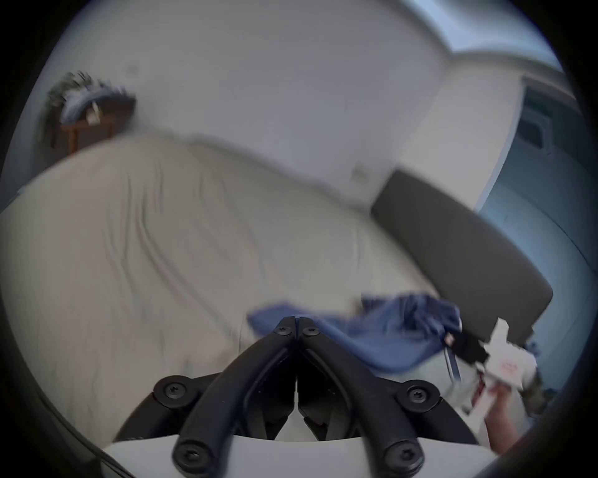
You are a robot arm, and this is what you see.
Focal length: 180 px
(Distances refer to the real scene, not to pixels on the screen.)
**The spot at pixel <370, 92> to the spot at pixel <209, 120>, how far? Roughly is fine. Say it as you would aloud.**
one thousand two hundred thirty-seven millimetres

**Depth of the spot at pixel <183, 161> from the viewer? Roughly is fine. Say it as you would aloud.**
seven hundred fourteen millimetres

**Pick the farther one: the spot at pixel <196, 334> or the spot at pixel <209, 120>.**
the spot at pixel <209, 120>

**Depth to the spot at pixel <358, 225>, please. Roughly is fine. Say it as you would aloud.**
one thousand one hundred seventy-five millimetres

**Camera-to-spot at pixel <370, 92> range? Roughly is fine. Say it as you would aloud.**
nine hundred ninety-one millimetres

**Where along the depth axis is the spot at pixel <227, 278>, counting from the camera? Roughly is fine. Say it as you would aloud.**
three hundred fifty-four millimetres

